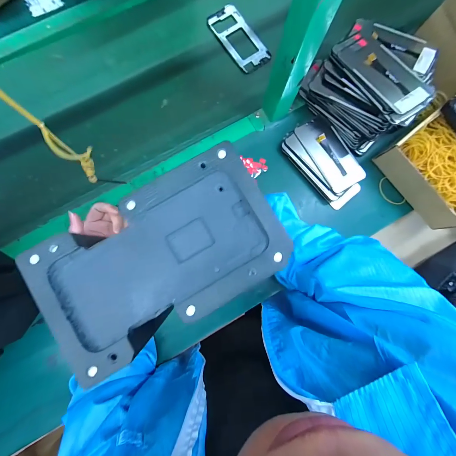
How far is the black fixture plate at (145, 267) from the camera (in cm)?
18.0
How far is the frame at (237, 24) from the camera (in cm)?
52.2
